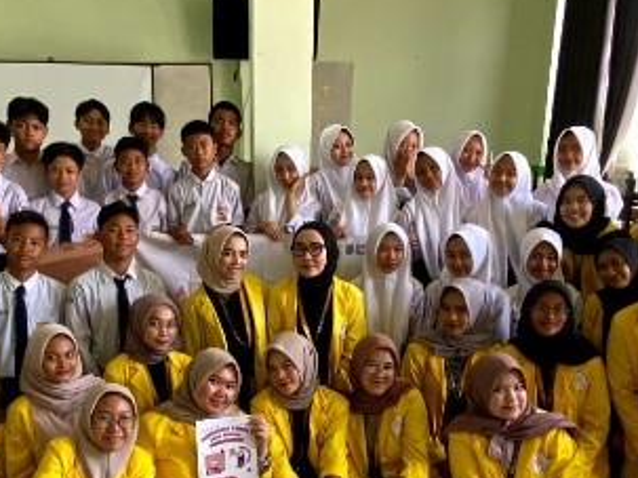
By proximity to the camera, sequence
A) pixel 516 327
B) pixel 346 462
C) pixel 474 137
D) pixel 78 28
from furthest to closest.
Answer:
pixel 78 28, pixel 474 137, pixel 516 327, pixel 346 462

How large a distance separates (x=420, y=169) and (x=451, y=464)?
69.1 inches

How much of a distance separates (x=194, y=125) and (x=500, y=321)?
1.96 metres

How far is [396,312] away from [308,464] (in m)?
0.90

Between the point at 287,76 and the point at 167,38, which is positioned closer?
the point at 287,76

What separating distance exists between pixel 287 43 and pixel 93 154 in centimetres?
127

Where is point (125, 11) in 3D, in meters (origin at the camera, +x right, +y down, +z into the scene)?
(-2.11, -2.44, 8.39)

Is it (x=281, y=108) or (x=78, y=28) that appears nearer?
(x=281, y=108)

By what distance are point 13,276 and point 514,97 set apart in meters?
7.22

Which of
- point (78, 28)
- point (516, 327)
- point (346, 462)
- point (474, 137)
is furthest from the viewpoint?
point (78, 28)

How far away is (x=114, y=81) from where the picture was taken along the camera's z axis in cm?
832

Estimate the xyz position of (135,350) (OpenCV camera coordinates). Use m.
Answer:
(-0.68, 0.41, 2.74)

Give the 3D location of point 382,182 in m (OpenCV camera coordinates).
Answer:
(0.32, -0.28, 3.98)

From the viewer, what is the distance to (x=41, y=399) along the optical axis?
8.10ft

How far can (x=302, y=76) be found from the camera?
14.5 feet

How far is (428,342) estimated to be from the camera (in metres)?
3.00

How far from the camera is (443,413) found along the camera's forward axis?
2.89 m

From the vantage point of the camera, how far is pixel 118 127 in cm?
829

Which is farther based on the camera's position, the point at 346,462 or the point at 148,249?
the point at 148,249

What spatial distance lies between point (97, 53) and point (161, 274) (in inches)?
223

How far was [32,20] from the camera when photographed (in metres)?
8.32

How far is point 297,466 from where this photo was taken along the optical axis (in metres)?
2.64

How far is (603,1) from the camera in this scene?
7.75 metres
